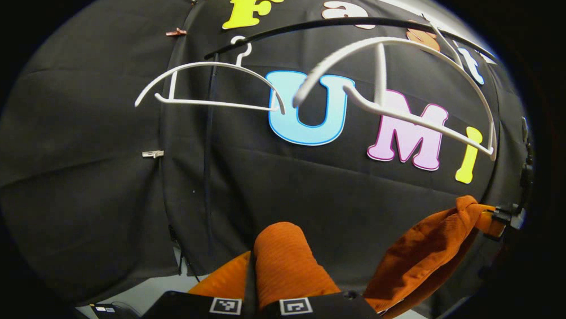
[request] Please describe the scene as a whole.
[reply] Two white clothes hangers hang from a dark rail in front of a black cloth backdrop bearing large, brightly coloured letters. Orange fabric is visible at the lower part of the view, near two black-and-white square markers. The wide-angle lens gives the image a curved appearance with dark corners.
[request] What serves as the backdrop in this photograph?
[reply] A black fabric curtain.
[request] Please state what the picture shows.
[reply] The picture shows two white hangers in front of a black cloth decorated with colourful letters, with orange fabric near the bottom of the view.
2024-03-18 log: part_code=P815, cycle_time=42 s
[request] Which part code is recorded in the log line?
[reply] The recorded part code is P815.
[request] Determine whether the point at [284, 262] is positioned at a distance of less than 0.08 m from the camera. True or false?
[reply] False
